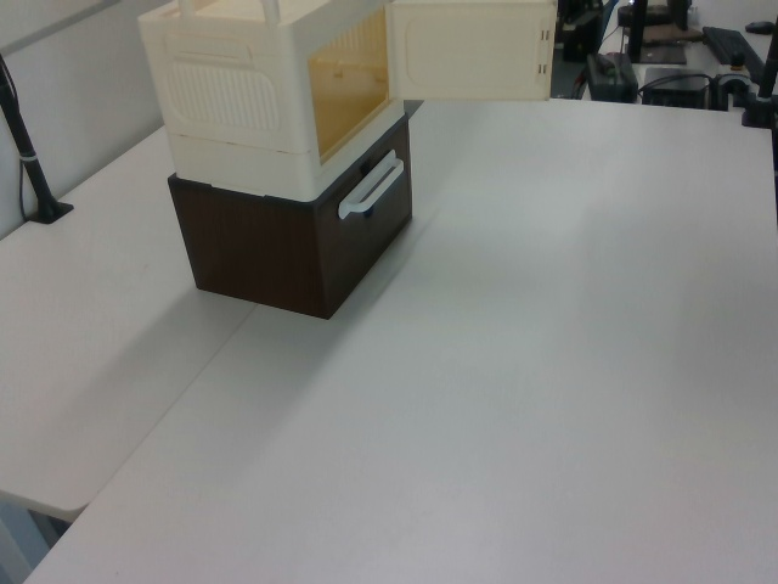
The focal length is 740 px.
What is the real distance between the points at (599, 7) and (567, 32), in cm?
8.0
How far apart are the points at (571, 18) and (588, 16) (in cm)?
3.0
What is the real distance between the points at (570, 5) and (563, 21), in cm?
3.4
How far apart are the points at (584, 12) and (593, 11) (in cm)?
1.4
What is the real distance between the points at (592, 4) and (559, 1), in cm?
9.0
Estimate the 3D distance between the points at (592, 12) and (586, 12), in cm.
1.2
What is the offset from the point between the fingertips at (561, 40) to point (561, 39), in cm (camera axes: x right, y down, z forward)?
-0.3, 0.2, -1.2
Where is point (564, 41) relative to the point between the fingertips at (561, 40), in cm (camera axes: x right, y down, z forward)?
0.3, 0.6, -1.3
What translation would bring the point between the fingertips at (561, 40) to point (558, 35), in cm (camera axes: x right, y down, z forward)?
-0.7, -0.3, -1.4
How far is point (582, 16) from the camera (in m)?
1.13
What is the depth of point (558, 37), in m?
1.20
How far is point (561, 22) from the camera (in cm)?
119.0
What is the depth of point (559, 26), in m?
1.19
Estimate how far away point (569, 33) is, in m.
1.19
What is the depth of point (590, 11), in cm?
111.5
